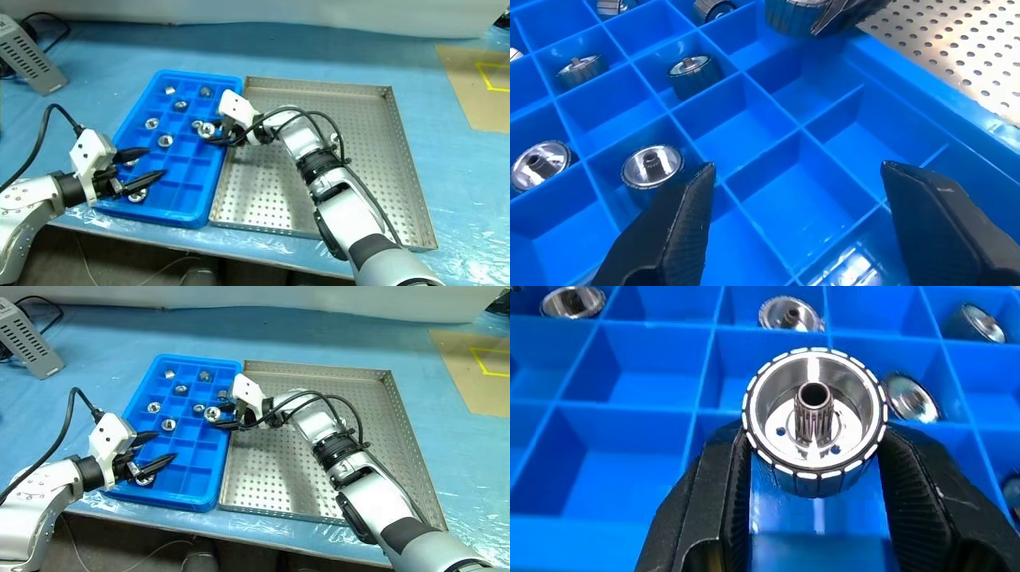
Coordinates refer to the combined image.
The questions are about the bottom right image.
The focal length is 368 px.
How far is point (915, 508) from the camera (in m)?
0.071
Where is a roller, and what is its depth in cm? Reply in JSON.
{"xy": [814, 421], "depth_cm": 8.6}
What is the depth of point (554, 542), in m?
0.094
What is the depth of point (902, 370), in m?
0.182
